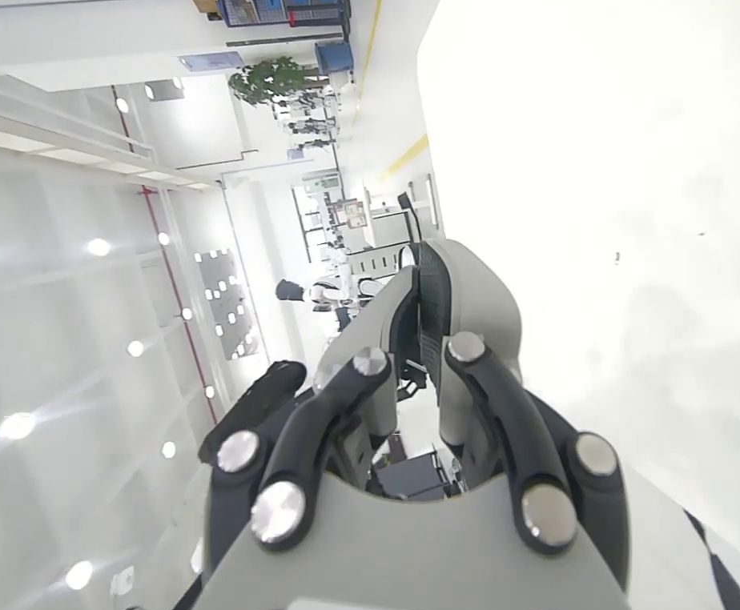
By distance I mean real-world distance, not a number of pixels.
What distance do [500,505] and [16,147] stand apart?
736.4 cm

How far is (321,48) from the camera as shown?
14.541 ft

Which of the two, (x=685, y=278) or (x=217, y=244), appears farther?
(x=217, y=244)

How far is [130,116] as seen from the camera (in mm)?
6535

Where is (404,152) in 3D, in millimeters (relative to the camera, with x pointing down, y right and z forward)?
(-1533, 362, 3382)

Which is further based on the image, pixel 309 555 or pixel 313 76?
pixel 313 76

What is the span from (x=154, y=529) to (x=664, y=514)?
636.6cm

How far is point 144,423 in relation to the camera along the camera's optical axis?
6.078m

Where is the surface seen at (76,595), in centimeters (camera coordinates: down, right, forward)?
(302.8, -304.3, 471.2)

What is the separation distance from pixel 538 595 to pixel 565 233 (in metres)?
0.351

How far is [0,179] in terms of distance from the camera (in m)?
5.125

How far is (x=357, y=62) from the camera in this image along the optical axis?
4.321 metres

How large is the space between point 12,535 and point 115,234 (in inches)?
162.47

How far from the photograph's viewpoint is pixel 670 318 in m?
0.241

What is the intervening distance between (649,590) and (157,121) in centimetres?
840.7

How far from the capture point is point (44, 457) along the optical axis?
480.1 centimetres

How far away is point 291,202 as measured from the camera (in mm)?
6956

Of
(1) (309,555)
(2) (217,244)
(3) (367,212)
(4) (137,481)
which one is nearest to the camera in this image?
(1) (309,555)

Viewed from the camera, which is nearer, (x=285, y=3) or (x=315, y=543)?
(x=315, y=543)

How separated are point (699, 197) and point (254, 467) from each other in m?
0.274

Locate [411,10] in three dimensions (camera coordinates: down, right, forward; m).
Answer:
(-2.126, 0.297, 2.299)

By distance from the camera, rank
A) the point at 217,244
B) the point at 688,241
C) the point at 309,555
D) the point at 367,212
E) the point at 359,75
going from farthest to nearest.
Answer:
the point at 217,244
the point at 359,75
the point at 367,212
the point at 688,241
the point at 309,555

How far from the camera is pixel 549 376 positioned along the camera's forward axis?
44.6 centimetres
